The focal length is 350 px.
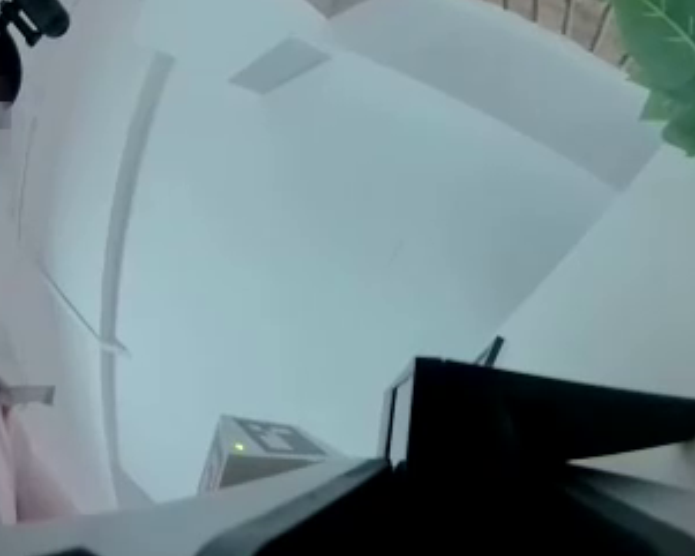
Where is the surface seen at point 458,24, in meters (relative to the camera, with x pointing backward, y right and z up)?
(-0.575, 0.186, 0.503)

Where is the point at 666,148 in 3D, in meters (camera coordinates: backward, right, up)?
(-0.223, 0.285, 0.127)

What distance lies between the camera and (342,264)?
0.96 m

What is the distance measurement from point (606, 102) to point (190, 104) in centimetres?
119.8

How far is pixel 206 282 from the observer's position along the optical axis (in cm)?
121.0

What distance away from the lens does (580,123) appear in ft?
1.67

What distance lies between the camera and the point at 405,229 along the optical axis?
2.820 feet

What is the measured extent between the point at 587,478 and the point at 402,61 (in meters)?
0.76

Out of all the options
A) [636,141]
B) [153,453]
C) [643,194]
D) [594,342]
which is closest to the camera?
[594,342]

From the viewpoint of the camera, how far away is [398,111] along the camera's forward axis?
81.2cm

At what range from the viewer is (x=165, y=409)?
5.006 feet

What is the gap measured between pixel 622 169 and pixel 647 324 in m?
0.52

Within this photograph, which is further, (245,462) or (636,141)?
(636,141)

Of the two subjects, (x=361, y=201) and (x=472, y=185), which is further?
(x=361, y=201)

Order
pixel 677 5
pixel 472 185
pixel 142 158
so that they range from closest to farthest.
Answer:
pixel 677 5
pixel 472 185
pixel 142 158

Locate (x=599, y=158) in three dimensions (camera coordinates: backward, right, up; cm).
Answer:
(-50.6, 44.5, 23.0)

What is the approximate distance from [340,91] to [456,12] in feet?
1.23

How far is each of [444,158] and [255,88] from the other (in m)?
0.57

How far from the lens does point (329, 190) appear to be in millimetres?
937

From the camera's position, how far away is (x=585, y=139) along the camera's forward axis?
0.51m

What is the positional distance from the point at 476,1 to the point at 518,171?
37.6cm

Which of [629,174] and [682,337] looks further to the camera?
[629,174]

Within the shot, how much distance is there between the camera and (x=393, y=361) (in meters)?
0.95
